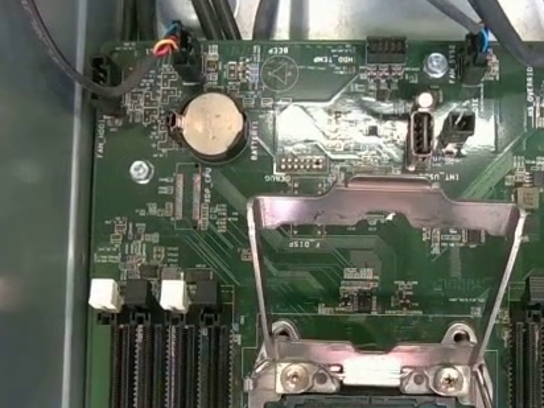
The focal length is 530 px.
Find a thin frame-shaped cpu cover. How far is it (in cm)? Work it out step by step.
Position in the image: (350, 202)
Endpoints: (253, 267), (509, 274)
Size in pixels = √((509 - 253)² + (274 - 267)²) = 256 px
Actual size ≈ 7.9 cm
Depth = focal length · actual size / size in pixels = 530 · 7.9 / 256 = 16.4 cm
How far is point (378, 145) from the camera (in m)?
0.168
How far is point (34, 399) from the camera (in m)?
0.144
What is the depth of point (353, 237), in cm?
16.6
